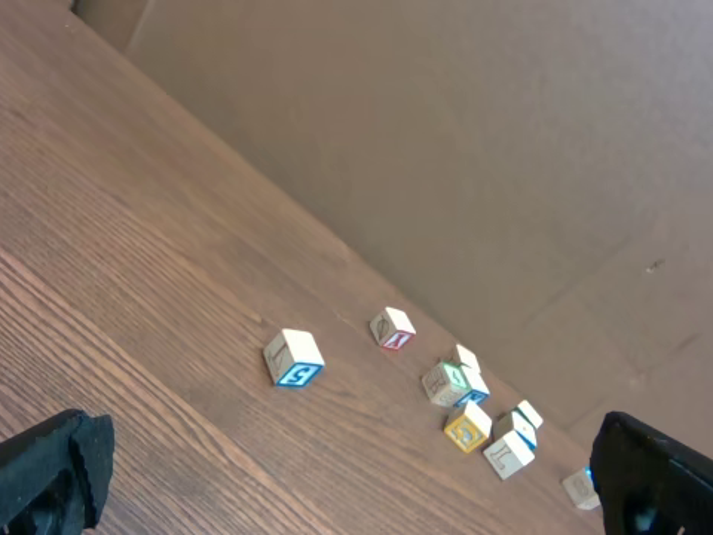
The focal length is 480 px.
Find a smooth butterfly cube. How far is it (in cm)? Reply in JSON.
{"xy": [470, 422], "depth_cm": 44.5}
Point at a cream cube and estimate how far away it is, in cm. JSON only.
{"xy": [291, 354], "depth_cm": 34.7}
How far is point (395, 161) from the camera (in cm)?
60.9
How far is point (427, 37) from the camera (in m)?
0.556
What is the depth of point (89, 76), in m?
0.533
